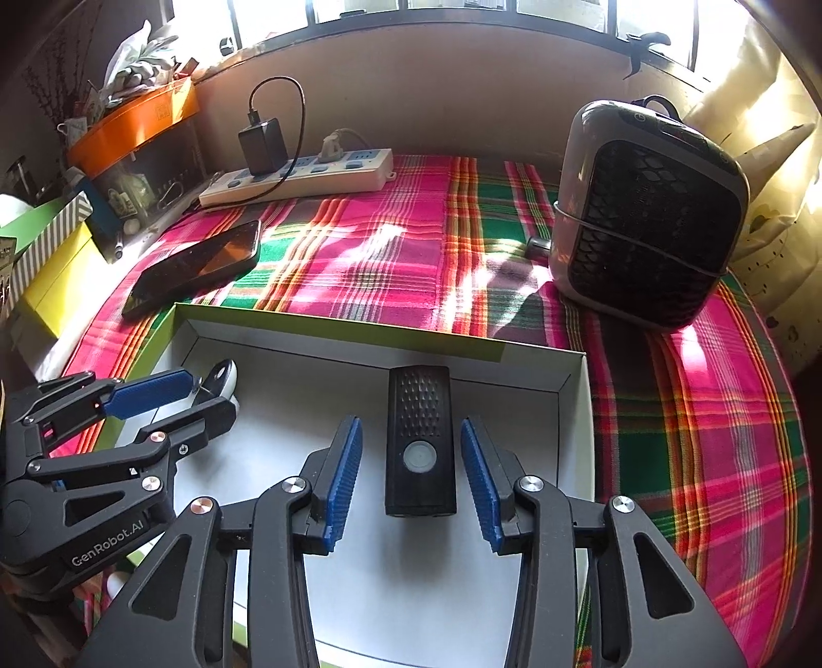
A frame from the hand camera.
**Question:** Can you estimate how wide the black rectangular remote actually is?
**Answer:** 2.6 centimetres

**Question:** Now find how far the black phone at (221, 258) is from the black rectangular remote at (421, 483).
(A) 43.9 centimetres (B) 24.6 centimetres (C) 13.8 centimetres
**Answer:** B

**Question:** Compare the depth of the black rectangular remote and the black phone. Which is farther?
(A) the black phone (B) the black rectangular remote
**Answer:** A

